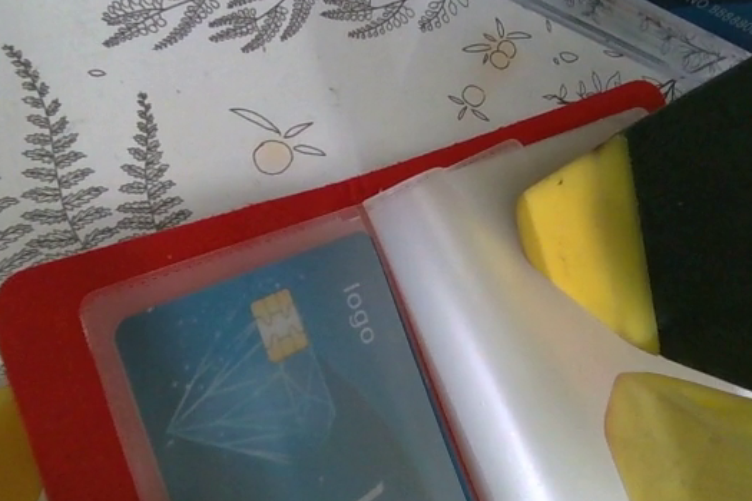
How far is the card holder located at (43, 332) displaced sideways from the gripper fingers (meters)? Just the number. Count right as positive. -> -0.044
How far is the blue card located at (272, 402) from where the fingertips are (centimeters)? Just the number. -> 1.0
